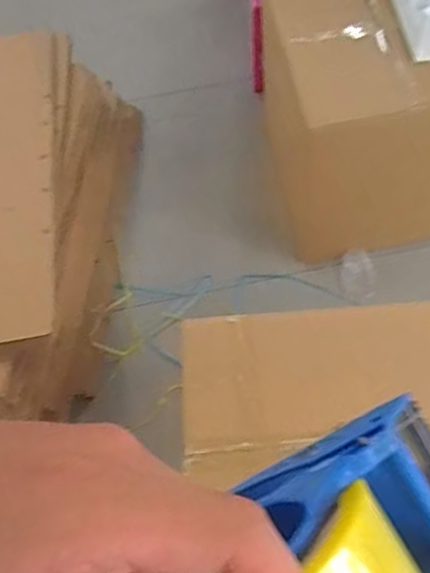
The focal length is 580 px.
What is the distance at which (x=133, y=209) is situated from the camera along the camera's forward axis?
1.77m

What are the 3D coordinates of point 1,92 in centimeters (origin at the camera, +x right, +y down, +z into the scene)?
(-52.6, -48.1, 144.6)

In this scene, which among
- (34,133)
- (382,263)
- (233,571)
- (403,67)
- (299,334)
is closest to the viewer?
(233,571)

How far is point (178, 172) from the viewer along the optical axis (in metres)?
1.86

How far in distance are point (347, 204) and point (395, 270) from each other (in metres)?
0.22

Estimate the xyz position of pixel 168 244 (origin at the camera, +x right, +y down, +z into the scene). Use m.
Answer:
(-0.141, -0.130, 1.778)

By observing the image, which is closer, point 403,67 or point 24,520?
point 24,520

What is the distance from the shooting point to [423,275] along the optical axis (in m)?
1.53

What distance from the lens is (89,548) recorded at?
5.70 inches

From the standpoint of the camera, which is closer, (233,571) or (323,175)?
(233,571)

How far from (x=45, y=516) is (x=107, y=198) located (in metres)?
1.61

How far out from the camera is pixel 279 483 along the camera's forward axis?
267 millimetres

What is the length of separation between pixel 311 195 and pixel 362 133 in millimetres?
331

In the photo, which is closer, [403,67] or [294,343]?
[294,343]

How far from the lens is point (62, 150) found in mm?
1526

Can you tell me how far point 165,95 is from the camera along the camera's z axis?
194.1 cm

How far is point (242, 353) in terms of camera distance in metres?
0.97

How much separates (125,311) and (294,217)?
600 millimetres

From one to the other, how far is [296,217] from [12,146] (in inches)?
32.79

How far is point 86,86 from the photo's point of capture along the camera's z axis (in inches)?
65.41

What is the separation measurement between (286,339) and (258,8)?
1.16 meters

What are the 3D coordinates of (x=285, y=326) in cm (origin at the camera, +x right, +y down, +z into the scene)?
(11.6, 6.5, 95.2)

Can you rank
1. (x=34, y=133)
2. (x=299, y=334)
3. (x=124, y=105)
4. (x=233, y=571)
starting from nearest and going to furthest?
(x=233, y=571), (x=299, y=334), (x=34, y=133), (x=124, y=105)
